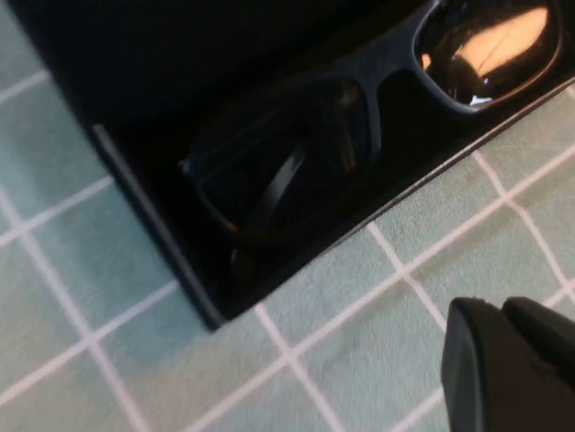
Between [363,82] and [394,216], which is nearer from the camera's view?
[363,82]

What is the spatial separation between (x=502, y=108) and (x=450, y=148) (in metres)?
0.021

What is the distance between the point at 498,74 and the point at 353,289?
0.081 meters

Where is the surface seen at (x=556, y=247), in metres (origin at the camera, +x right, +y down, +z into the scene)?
(0.095, 0.011, 0.200)

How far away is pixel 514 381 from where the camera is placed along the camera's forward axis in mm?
80

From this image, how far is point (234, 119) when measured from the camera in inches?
6.26

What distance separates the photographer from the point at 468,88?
171mm

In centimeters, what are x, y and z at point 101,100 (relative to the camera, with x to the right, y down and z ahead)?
(-5.1, -3.1, 15.3)

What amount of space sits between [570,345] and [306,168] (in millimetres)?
87

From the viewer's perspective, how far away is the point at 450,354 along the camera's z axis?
113mm

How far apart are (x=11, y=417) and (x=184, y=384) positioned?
0.170ft

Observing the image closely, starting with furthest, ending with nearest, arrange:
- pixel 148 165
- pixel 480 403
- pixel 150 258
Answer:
pixel 150 258 > pixel 148 165 > pixel 480 403

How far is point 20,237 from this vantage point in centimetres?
17.9

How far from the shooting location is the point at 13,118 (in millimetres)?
187

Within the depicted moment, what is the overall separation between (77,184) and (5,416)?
7.5 cm

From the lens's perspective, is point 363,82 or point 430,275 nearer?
point 363,82

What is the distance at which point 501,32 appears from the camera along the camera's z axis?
6.92 inches

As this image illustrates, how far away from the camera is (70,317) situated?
176 millimetres

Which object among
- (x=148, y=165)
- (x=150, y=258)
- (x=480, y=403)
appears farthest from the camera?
(x=150, y=258)

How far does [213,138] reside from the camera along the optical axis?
157mm

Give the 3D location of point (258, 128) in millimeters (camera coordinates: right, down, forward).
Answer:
(-8, -25, 159)

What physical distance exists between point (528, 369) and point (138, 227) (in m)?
0.133

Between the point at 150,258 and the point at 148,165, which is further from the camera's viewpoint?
the point at 150,258
